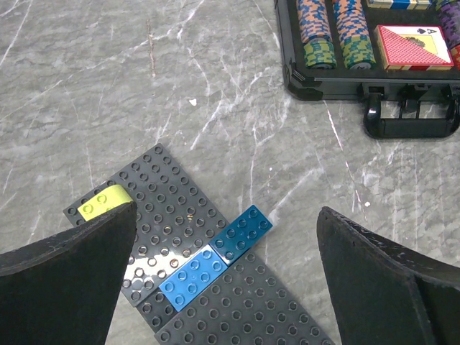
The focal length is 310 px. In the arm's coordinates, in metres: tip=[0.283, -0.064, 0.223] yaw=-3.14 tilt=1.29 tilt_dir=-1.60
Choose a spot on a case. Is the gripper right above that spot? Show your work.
Case: at (453, 88)
Where the gripper would land: (214, 260)
Gap right in the picture ≈ 0.303 m
Gap up in the picture ≈ 0.223 m
Picture right, in the arm's axes = (cos(yaw), sin(yaw)) = (cos(-3.14), sin(-3.14)) = (-1.000, -0.002)
Picture up, in the arm's axes = (-sin(yaw), cos(yaw)) = (0.002, -1.000)
Move = gap right × picture right + gap up × picture up = 0.303 × (-1.000, -0.002) + 0.223 × (0.002, -1.000) = (-0.303, -0.224) m
New position = tip + move = (0.283, -0.064) + (-0.303, -0.224) = (-0.020, -0.288) m
Length of the move = √((-0.303)² + (-0.224)²) = 0.377 m
Lined up (within 0.02 m)? 0.377 ≥ 0.02, so no
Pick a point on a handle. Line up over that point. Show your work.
Handle: at (384, 129)
Where the gripper would land: (214, 260)
Gap right in the picture ≈ 0.212 m
Gap up in the picture ≈ 0.171 m
Picture right, in the arm's axes = (cos(yaw), sin(yaw)) = (cos(-3.14), sin(-3.14)) = (-1.000, -0.002)
Picture up, in the arm's axes = (-sin(yaw), cos(yaw)) = (0.002, -1.000)
Move = gap right × picture right + gap up × picture up = 0.212 × (-1.000, -0.002) + 0.171 × (0.002, -1.000) = (-0.212, -0.171) m
New position = tip + move = (0.283, -0.064) + (-0.212, -0.171) = (0.071, -0.235) m
Length of the move = √((-0.212)² + (-0.171)²) = 0.272 m
Lined up before the move (within 0.02 m)? 0.272 ≥ 0.02, so no
